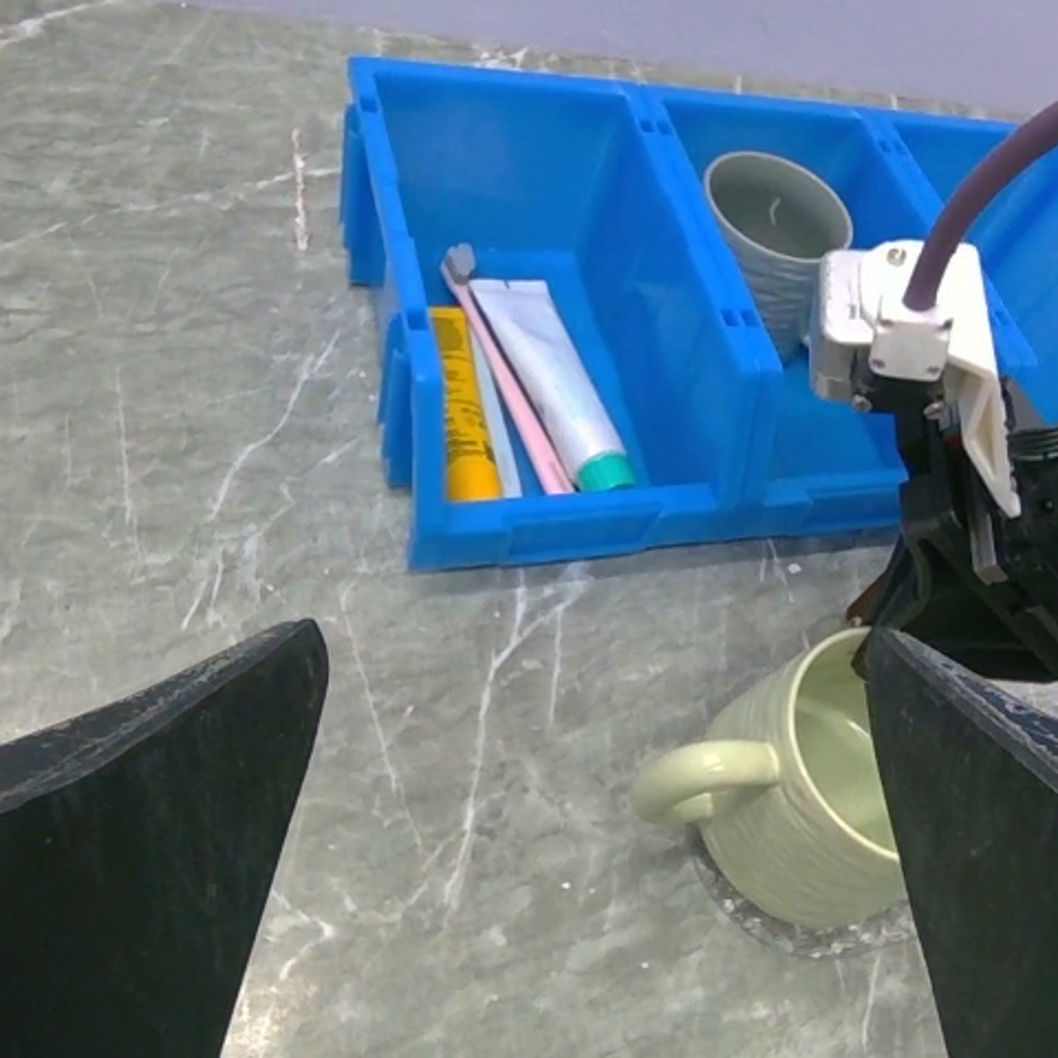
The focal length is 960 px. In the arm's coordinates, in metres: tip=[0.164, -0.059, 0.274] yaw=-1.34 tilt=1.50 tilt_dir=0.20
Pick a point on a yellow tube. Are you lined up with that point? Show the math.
Yellow tube: at (472, 483)
Where the gripper would land, going straight down: (402, 964)
Error right in the image ≈ 0.000 m
Error up in the image ≈ 0.202 m
Image right, in the arm's axes = (cos(yaw), sin(yaw)) = (cos(-1.34), sin(-1.34)) = (0.229, -0.973)
Image up, in the arm's axes = (-sin(yaw), cos(yaw)) = (0.973, 0.229)
Move = error right × image right + error up × image up = 0.000 × (0.229, -0.973) + 0.202 × (0.973, 0.229) = (0.197, 0.046) m
New position = tip + move = (0.164, -0.059) + (0.197, 0.046) = (0.361, -0.013) m
Length of the move = √(0.197² + 0.046²) = 0.202 m
Lined up (within 0.02 m)? 0.202 ≥ 0.02, so no
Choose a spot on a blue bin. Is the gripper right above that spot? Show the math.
Blue bin: at (538, 166)
Where the gripper would land, going straight down: (402, 964)
Error right in the image ≈ 0.010 m
Error up in the image ≈ 0.397 m
Image right, in the arm's axes = (cos(yaw), sin(yaw)) = (cos(-1.34), sin(-1.34)) = (0.229, -0.973)
Image up, in the arm's axes = (-sin(yaw), cos(yaw)) = (0.973, 0.229)
Move = error right × image right + error up × image up = 0.010 × (0.229, -0.973) + 0.397 × (0.973, 0.229) = (0.389, 0.081) m
New position = tip + move = (0.164, -0.059) + (0.389, 0.081) = (0.553, 0.022) m
Length of the move = √(0.389² + 0.081²) = 0.397 m
Lined up (within 0.02 m)? 0.397 ≥ 0.02, so no
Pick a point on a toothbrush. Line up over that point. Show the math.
Toothbrush: at (459, 258)
Where the gripper would land, going straight down: (402, 964)
Error right in the image ≈ -0.022 m, after correcting for the viewing angle (in raw pixels, the point is right of the landing spot)
Error up in the image ≈ 0.361 m
Image right, in the arm's axes = (cos(yaw), sin(yaw)) = (cos(-1.34), sin(-1.34)) = (0.229, -0.973)
Image up, in the arm's axes = (-sin(yaw), cos(yaw)) = (0.973, 0.229)
Move = error right × image right + error up × image up = -0.022 × (0.229, -0.973) + 0.361 × (0.973, 0.229) = (0.346, 0.104) m
New position = tip + move = (0.164, -0.059) + (0.346, 0.104) = (0.510, 0.045) m
Length of the move = √(0.346² + 0.104²) = 0.361 m
Lined up to begin with (within 0.02 m)? 0.361 ≥ 0.02, so no
